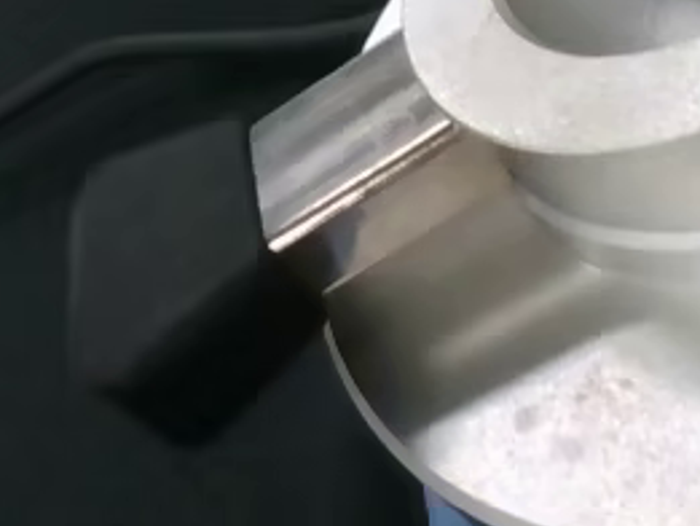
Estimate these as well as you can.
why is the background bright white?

it isn't, it's mostly black

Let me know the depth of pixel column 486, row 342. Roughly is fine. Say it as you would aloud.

Twenty-one centimetres

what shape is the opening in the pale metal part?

it looks round, though only part of it is in view.

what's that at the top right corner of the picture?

a round metal part with a hole

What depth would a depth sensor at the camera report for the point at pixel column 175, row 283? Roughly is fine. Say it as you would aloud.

Twenty-one centimetres

